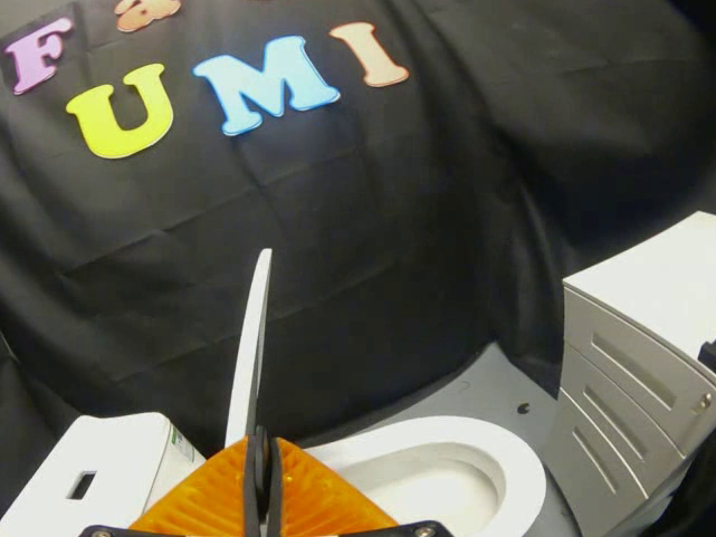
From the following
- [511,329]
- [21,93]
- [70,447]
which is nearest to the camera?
[70,447]

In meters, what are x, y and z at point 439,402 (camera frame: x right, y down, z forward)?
(0.297, 0.506, 1.148)

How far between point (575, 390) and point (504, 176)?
31.05 inches

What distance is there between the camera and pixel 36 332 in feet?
2.478

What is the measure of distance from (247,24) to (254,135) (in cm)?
46.2

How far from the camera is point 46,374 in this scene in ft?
2.598

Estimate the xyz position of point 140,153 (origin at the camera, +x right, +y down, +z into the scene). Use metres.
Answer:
(-0.571, -0.377, 0.826)

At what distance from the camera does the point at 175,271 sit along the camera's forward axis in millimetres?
896

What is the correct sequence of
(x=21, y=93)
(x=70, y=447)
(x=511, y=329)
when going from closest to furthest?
1. (x=70, y=447)
2. (x=21, y=93)
3. (x=511, y=329)

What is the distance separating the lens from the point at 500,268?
48.34 inches

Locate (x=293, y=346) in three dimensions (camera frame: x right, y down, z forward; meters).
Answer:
(-0.182, 0.259, 1.023)

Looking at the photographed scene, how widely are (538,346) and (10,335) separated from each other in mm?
1794

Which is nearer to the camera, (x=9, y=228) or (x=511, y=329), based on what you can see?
(x=9, y=228)

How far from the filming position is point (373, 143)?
1018 mm

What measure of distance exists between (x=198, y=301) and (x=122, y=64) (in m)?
0.880

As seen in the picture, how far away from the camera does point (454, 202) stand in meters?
1.139

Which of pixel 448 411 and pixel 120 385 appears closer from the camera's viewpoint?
pixel 120 385

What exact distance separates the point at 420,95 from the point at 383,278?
2.237ft

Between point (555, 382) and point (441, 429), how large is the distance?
0.818m

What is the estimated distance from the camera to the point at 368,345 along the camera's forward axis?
1.105 meters

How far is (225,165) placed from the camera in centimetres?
90.1

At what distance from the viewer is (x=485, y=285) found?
124.1 cm

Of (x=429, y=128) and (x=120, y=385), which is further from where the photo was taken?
(x=429, y=128)
